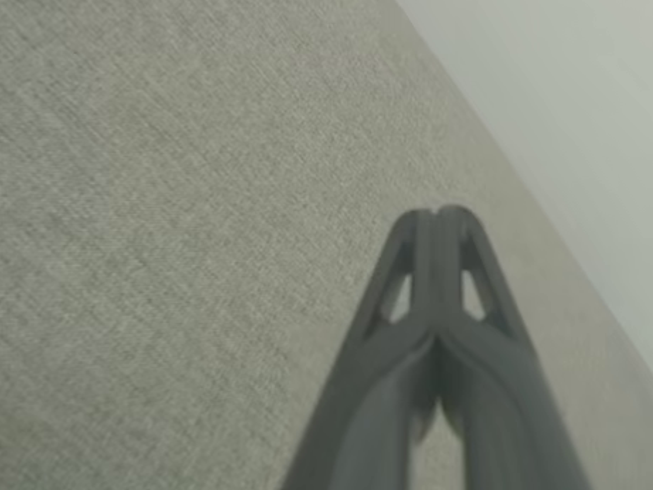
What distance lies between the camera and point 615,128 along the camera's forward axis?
64.5cm

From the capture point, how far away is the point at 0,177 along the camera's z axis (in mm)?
187

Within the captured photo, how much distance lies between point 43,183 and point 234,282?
0.205ft

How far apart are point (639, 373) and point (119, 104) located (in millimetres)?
405

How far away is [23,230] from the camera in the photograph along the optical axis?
0.616 ft

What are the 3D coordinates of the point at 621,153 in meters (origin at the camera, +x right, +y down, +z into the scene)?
(0.300, -0.092, 0.661)

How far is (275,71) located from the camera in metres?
0.277

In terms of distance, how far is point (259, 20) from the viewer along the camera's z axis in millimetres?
282

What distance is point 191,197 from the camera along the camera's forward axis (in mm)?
227

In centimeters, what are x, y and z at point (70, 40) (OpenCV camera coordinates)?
(-7.3, -6.0, 21.3)

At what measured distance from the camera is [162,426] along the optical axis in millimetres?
200

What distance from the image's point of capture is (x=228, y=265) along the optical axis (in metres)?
0.229

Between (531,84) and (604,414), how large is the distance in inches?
14.15

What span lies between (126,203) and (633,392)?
37.4 cm

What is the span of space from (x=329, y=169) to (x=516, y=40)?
0.415m

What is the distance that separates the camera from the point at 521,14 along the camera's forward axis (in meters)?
0.604

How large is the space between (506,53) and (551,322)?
34.0 cm

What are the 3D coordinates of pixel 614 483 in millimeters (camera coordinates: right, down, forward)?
(159, 134, 372)
